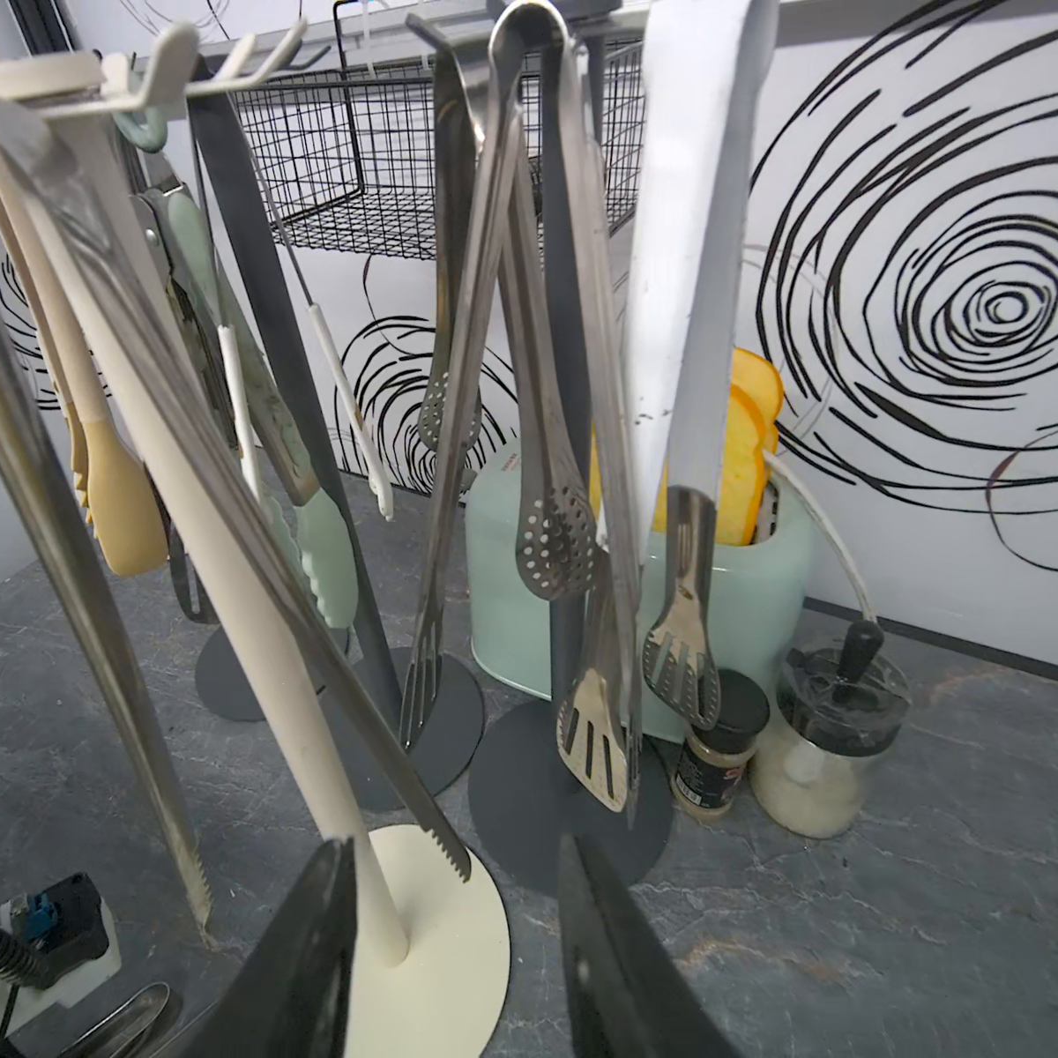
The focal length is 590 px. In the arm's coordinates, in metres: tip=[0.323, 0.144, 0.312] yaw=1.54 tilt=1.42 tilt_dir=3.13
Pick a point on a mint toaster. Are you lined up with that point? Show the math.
Mint toaster: at (752, 606)
Where the gripper would land if it went straight down: below the picture
Error right in the picture ~ 0.155 m
Error up in the picture ~ 0.208 m
Picture right, in the arm's axes = (cos(yaw), sin(yaw)) = (cos(1.54), sin(1.54)) = (0.031, 1.000)
Picture up, in the arm's axes = (-sin(yaw), cos(yaw)) = (-1.000, 0.031)
Move = error right * picture right + error up * picture up = 0.155 * (0.031, 1.000) + 0.208 * (-1.000, 0.031) = (-0.203, 0.161) m
Target = tip + move = (0.323, 0.144) + (-0.203, 0.161) = (0.120, 0.305) m
Length of the move = sqrt((-0.203)**2 + 0.161**2) = 0.259 m
Lined up (within 0.02 m)? 0.259 >= 0.02, so no
